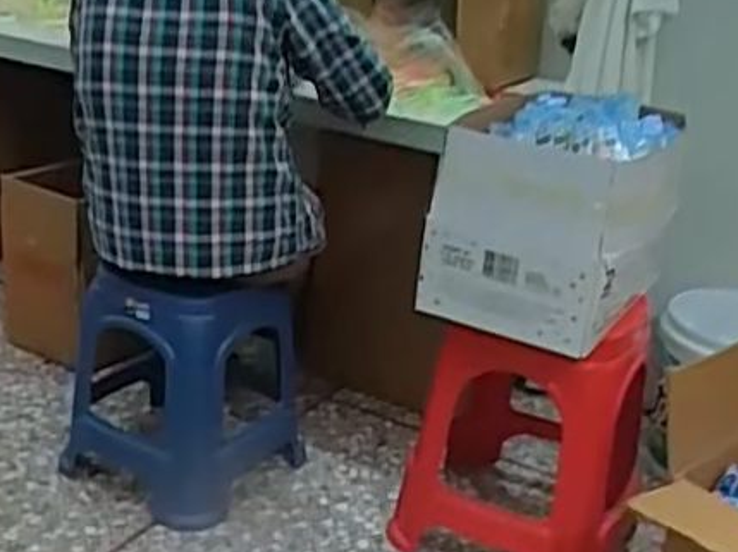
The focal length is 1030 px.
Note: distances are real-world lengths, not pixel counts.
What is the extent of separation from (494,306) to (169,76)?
59.6 centimetres

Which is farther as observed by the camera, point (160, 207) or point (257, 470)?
point (257, 470)

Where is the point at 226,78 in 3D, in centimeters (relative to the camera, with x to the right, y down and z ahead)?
(-20.9, -28.8, 152.3)

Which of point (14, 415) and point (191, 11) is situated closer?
point (191, 11)

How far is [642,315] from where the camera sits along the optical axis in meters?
1.72

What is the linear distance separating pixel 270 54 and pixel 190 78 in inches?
5.43

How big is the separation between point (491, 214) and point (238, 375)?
1.04m

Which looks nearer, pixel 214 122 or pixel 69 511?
pixel 214 122

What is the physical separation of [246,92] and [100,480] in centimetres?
79.9

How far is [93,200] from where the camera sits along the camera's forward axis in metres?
1.70

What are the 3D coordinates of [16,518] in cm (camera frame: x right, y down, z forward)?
(-60.7, 41.7, 174.3)

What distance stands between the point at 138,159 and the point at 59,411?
72.6 cm

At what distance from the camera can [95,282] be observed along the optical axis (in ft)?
5.50

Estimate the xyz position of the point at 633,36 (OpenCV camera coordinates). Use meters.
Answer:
(0.479, -0.432, 1.915)

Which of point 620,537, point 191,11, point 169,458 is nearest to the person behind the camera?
point 191,11

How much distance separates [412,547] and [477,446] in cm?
37.2

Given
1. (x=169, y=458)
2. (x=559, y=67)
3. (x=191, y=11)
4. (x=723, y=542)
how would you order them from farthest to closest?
(x=559, y=67), (x=169, y=458), (x=191, y=11), (x=723, y=542)

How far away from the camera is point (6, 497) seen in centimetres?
179.1

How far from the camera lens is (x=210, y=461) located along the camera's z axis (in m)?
1.93

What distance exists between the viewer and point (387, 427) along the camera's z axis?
2124mm

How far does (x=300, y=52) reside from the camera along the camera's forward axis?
66.38 inches

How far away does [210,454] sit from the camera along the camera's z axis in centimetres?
192.2

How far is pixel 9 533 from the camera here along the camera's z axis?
170.8 cm
